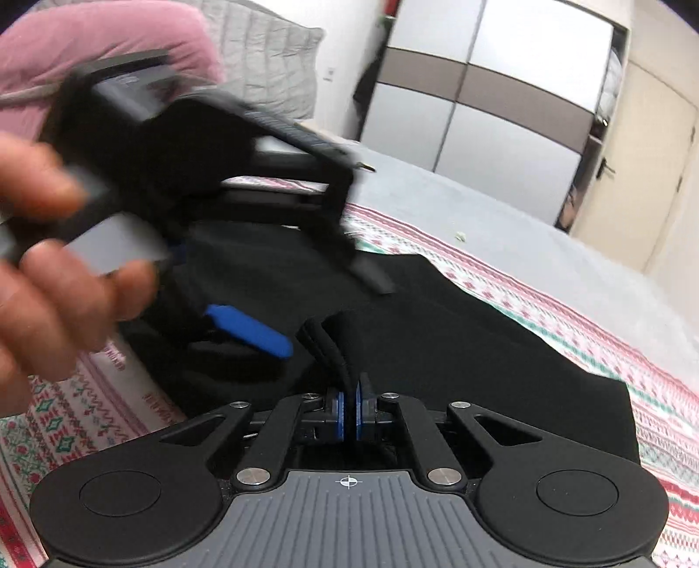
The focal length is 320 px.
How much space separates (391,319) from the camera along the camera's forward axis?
268 mm

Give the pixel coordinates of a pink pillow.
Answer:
(109, 34)

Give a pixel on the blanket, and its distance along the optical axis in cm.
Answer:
[545,301], 41.3 cm

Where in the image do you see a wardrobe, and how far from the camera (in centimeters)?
(480,88), 154.2 centimeters

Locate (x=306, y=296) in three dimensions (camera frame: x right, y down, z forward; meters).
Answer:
(-0.038, -0.007, 0.270)

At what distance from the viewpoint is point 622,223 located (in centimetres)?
163.4

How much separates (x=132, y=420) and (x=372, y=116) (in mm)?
2256

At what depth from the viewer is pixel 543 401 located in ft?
0.759

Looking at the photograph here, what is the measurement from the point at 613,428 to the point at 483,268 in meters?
0.291

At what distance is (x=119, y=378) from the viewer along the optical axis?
0.155 m

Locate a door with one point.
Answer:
[646,166]

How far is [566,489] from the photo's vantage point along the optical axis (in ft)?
0.154

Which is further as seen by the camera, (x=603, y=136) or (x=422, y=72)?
(x=422, y=72)

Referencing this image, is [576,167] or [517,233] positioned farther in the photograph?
[576,167]

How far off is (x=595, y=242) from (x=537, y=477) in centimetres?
240.1

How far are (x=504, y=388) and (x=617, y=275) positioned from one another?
2.946 feet

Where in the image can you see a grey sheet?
(480, 209)

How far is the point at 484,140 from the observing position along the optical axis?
1657mm

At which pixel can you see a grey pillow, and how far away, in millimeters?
[266, 57], 1119 millimeters

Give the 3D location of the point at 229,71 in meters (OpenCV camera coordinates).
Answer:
(-0.486, -0.916, 0.994)

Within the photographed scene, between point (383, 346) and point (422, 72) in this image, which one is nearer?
point (383, 346)

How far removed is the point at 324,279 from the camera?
29.0 centimetres

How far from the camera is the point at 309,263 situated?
30.5 cm
